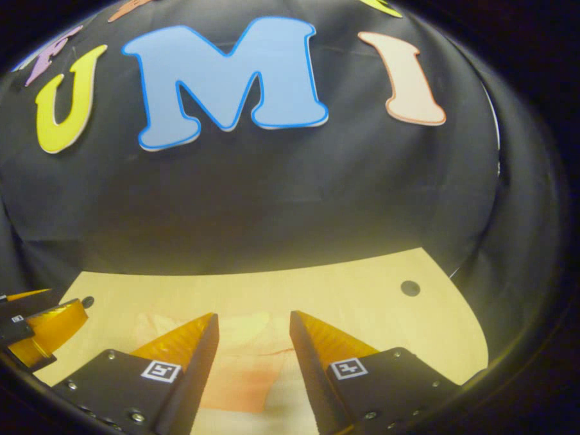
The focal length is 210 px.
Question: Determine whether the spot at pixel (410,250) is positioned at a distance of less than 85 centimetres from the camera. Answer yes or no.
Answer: Yes.

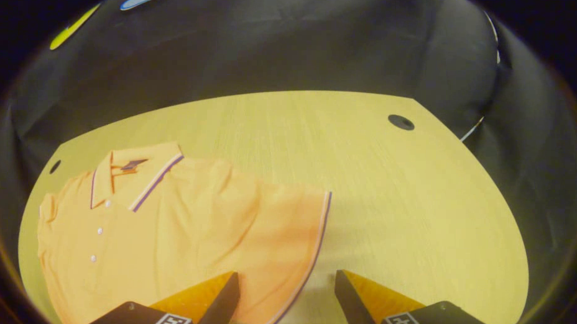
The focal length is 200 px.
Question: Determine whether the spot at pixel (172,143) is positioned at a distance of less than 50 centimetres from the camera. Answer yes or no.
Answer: Yes.

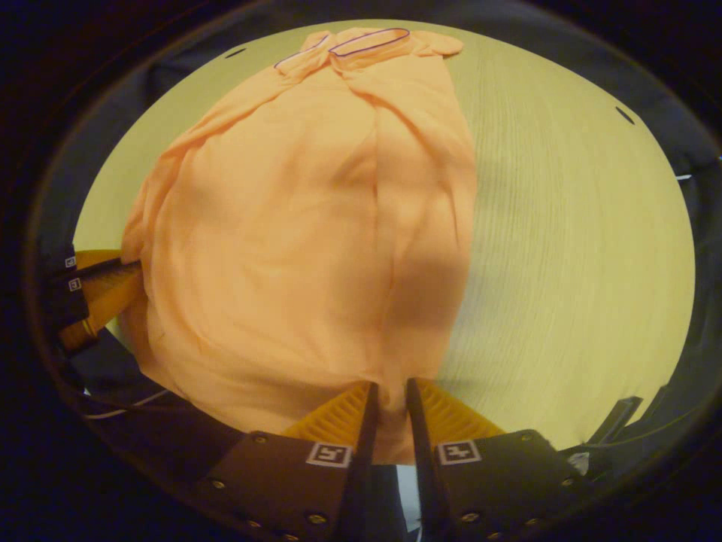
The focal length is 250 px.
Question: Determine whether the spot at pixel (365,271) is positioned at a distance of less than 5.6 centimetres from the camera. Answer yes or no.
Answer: No.

